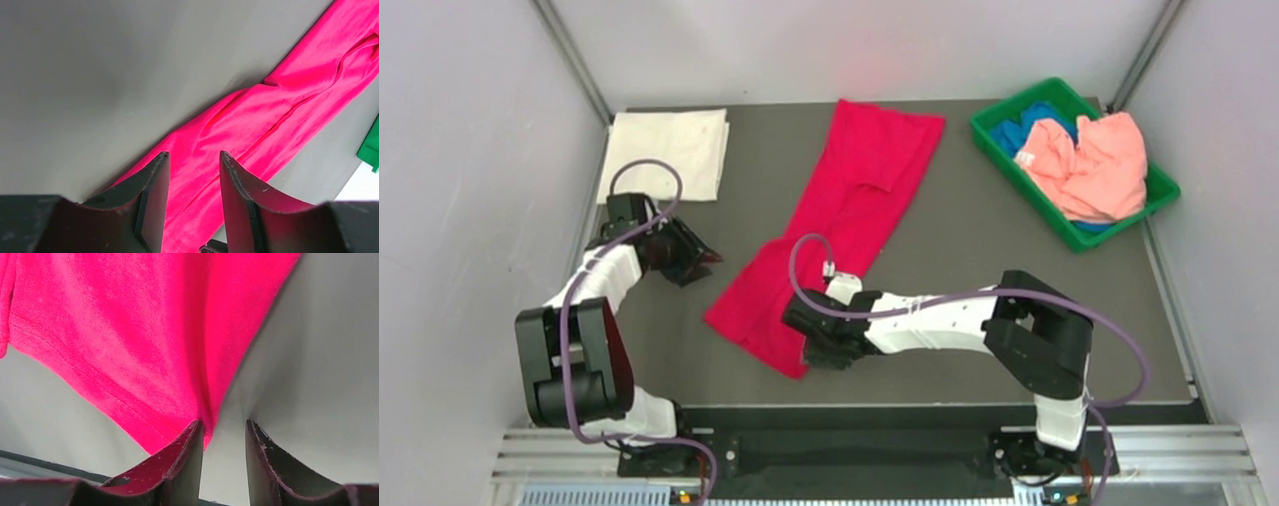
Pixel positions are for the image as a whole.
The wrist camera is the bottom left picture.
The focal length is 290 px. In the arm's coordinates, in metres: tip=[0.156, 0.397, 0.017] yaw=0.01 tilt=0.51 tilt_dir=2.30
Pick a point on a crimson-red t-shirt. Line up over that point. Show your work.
Crimson-red t-shirt: pixel (143, 303)
Where the gripper would land: (228, 419)
Gap right in the image ≈ -0.035 m
Gap up in the image ≈ 0.060 m
Image right, in the arm's axes = (cos(yaw), sin(yaw)) = (cos(0.01), sin(0.01)) = (1.000, 0.010)
Image up, in the arm's axes = (-sin(yaw), cos(yaw)) = (-0.010, 1.000)
Move = gap right × image right + gap up × image up = -0.035 × (1.000, 0.010) + 0.060 × (-0.010, 1.000) = (-0.036, 0.060) m
New position = tip + move = (0.156, 0.397) + (-0.036, 0.060) = (0.120, 0.457) m
Distance to move = √((-0.036)² + 0.060²) = 0.070 m
Lined up to begin with (within 0.02 m)? 0.070 ≥ 0.02, so no
